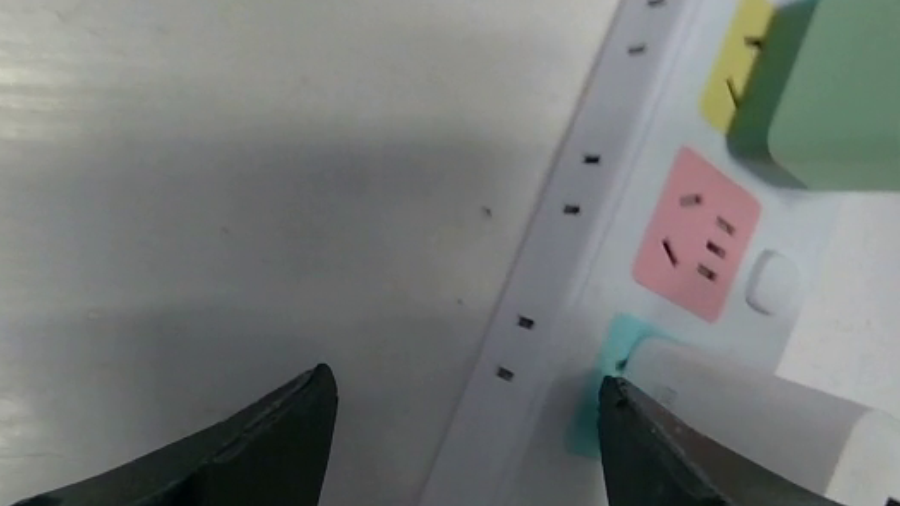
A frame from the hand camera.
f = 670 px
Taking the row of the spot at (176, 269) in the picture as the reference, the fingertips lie below it.
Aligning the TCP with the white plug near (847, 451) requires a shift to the right.
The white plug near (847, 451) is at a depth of 4.3 inches.
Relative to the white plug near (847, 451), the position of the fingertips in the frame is higher.
